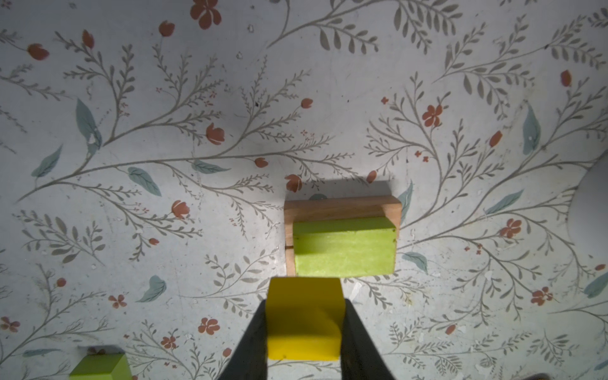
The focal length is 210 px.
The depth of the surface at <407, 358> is 19 centimeters.
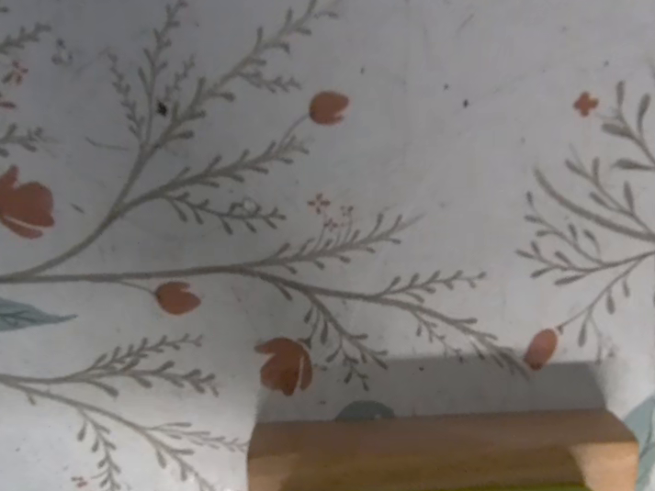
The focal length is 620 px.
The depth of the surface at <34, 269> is 12 centimeters.
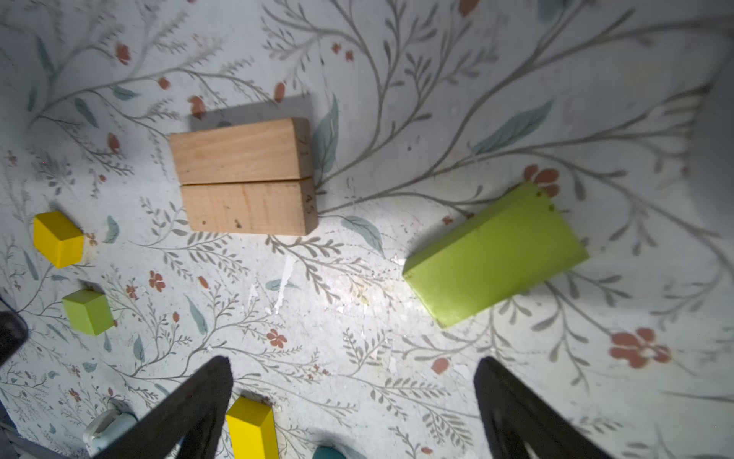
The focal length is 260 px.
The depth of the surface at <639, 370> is 11 centimeters.
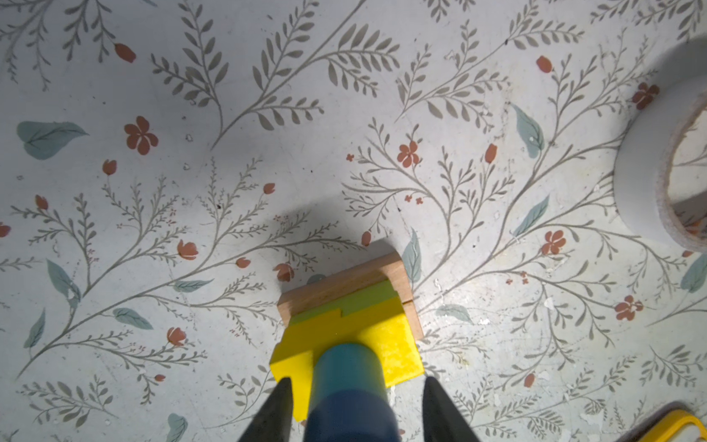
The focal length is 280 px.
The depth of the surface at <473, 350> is 19 centimeters.
